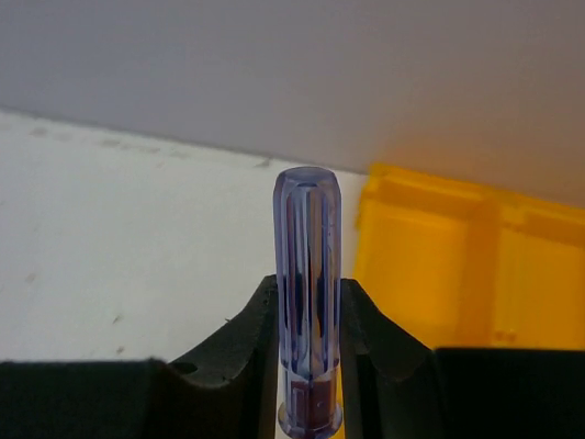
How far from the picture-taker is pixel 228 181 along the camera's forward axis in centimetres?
43.0

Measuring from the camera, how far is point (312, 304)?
0.439ft

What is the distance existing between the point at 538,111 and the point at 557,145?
4.6 centimetres

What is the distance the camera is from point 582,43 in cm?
23.2

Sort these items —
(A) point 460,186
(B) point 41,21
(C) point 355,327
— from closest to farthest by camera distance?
(C) point 355,327 < (B) point 41,21 < (A) point 460,186

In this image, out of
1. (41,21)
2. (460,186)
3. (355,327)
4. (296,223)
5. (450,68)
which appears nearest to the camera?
(355,327)

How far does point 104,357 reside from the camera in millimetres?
375

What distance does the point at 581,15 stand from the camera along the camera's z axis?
218mm

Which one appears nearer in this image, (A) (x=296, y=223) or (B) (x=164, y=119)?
(A) (x=296, y=223)

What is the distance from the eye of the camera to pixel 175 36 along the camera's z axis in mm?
308

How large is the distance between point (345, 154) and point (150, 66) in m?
0.181

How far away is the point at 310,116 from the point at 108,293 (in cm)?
23.8

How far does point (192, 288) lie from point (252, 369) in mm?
325

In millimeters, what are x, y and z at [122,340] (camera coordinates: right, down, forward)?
(-148, 105, 380)

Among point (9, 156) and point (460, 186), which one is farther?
point (9, 156)

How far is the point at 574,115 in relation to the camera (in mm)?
284

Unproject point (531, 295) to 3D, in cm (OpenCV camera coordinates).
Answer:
(22.4, 7.1, 39.1)

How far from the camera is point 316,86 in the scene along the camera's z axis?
322mm

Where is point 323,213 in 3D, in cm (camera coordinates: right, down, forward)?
(0.9, -0.2, 13.0)

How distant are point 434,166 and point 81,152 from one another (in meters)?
0.343

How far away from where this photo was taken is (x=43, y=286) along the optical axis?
15.52 inches

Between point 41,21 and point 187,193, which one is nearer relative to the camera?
point 41,21

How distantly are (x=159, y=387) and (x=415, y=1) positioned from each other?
25.0cm
